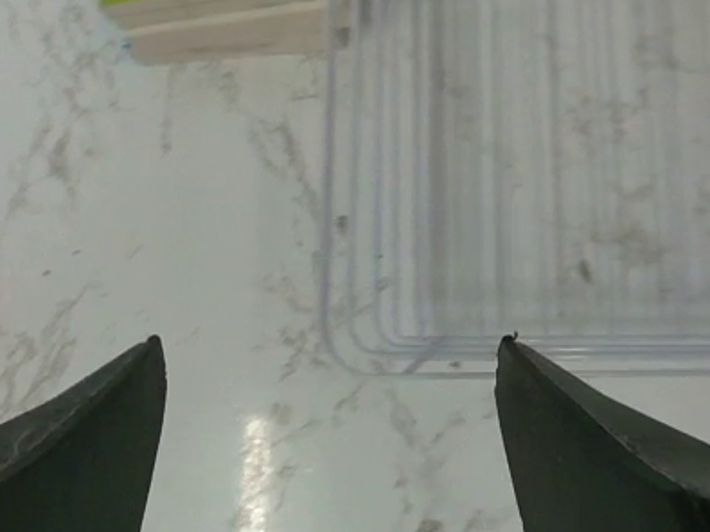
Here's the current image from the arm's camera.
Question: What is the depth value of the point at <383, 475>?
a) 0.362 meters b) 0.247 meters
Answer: a)

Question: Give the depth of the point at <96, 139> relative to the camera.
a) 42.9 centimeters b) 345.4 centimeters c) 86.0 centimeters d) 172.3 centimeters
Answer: a)

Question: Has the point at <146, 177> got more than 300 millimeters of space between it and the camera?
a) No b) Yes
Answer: b)

